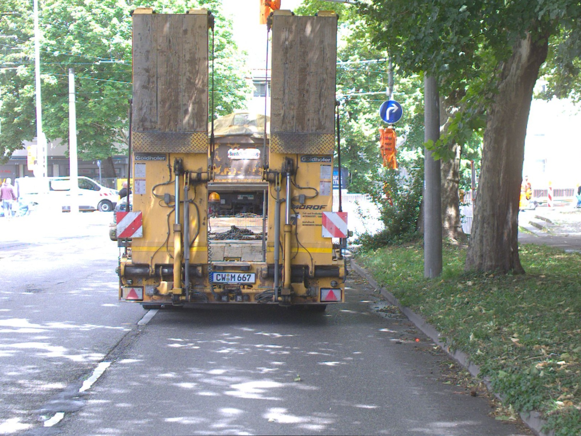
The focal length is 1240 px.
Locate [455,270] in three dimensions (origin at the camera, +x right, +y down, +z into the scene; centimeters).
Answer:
(261, 83, 1974)

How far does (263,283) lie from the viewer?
13.6 meters

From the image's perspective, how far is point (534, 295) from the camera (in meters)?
14.8

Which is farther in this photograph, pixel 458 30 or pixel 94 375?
pixel 458 30

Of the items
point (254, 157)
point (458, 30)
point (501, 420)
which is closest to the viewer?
point (501, 420)

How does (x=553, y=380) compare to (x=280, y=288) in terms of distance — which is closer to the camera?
(x=553, y=380)

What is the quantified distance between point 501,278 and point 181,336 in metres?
4.84

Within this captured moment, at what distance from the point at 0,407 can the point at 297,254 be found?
5184 mm

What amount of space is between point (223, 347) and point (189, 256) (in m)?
1.52

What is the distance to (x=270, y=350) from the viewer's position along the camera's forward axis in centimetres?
1216

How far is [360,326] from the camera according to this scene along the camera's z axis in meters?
14.3

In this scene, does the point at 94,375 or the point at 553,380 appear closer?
the point at 553,380

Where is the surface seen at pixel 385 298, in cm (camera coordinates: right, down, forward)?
(136, 115, 1792)

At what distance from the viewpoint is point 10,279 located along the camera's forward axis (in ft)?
68.1

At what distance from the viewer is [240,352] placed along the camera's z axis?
11881mm

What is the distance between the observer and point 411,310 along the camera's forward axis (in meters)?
15.6

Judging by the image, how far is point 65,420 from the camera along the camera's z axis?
26.9 feet

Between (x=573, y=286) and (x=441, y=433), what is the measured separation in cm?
787

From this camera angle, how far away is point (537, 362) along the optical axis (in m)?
9.65

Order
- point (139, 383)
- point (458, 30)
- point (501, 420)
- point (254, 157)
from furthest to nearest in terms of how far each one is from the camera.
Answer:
point (254, 157)
point (458, 30)
point (139, 383)
point (501, 420)

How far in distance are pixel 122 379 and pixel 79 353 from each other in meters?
1.69

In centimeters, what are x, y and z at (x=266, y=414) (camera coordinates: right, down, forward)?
(-17, 136, 867)

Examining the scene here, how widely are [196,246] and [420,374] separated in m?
3.53
